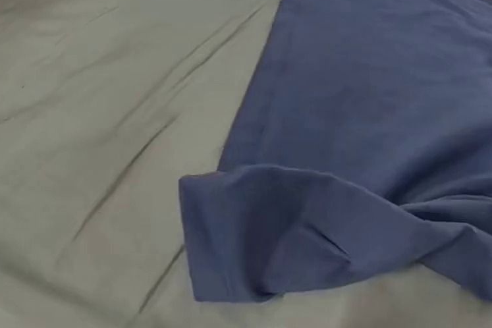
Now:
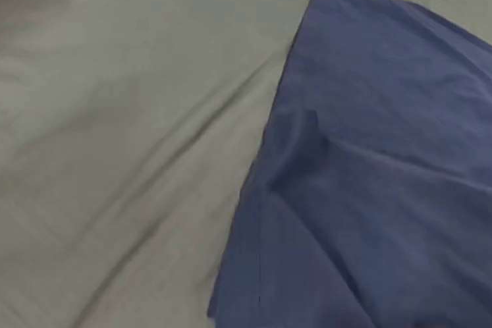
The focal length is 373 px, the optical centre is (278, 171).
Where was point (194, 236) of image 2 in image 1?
[207, 121]
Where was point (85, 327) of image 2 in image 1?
[119, 187]
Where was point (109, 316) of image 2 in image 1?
[138, 178]
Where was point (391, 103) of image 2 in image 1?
[372, 30]
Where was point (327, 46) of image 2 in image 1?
out of view
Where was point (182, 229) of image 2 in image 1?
[197, 117]
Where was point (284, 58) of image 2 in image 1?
[277, 4]
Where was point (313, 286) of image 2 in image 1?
[306, 154]
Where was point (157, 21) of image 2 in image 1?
out of view
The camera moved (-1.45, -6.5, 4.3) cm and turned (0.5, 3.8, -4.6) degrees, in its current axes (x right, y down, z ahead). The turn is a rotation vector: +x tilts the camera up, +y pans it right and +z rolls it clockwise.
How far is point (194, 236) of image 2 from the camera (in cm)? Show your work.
Same point in image 1: (207, 121)
Lens distortion: small
Corrected for the turn = (207, 121) rotated by (-0.5, -3.8, 4.6) degrees = (185, 117)
Parallax in y = 117 - 236 = -119 px
Pixels from centre = 117 - 171 = -54 px
Depth = (focal length * move down - pixels from centre * move ahead) / parallax = (373 * (-6.5) - (-54) * 4.3) / (-119) = (-2424.5 - (-232.2)) / (-119) = -2192.3 / (-119) = 18.4 cm
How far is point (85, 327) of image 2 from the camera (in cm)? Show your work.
Same point in image 1: (119, 187)
Lens distortion: too large to triangulate
Estimated depth ≈ 14.0 cm
